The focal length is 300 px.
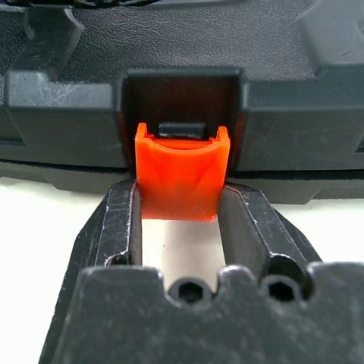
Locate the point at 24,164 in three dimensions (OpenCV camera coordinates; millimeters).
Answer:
(-64, -7, 116)

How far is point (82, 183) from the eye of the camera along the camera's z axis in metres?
0.126

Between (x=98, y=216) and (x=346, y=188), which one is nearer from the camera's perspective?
(x=98, y=216)

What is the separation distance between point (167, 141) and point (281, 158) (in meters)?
0.037

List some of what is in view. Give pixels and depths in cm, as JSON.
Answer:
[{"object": "small orange latch", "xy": [182, 173], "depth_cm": 9.0}]

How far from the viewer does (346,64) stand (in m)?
0.086

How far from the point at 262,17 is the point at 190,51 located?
29 millimetres

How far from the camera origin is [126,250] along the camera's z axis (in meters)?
0.062

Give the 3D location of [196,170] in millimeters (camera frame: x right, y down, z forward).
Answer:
(4, -4, 89)

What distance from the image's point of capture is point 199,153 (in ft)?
0.278

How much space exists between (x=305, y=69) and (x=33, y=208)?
0.403ft

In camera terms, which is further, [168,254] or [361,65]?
[168,254]

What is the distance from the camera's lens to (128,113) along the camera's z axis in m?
0.091

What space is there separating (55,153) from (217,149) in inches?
2.28

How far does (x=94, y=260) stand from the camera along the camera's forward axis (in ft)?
0.197

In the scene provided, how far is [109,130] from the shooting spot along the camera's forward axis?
0.295 feet

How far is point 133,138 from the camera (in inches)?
3.88

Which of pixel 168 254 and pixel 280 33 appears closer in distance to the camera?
pixel 280 33
